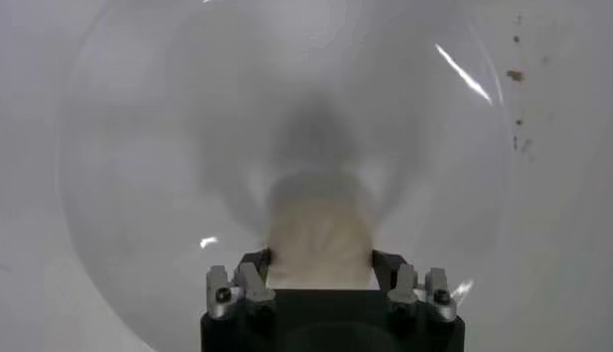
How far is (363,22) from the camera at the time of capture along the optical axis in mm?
242

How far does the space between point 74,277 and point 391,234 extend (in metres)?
0.24

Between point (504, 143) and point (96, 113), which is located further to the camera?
point (504, 143)

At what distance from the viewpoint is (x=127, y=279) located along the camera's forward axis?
8.96 inches

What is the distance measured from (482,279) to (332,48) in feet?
0.74

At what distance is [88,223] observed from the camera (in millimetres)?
220

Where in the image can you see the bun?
[320, 240]

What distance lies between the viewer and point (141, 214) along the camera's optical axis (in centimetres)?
23.2

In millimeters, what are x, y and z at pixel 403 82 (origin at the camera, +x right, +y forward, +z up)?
(74, 253, 71)

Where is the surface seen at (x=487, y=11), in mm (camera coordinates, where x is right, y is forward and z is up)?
(147, 267, 133)

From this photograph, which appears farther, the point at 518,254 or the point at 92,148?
the point at 518,254

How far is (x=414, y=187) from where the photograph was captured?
0.861 feet

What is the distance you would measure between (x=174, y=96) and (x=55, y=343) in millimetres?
198

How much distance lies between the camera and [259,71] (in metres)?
0.24

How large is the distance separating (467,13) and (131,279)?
1.068 ft

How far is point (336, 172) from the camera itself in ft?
0.83

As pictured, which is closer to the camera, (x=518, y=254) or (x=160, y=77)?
(x=160, y=77)

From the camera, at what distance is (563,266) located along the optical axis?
0.29m
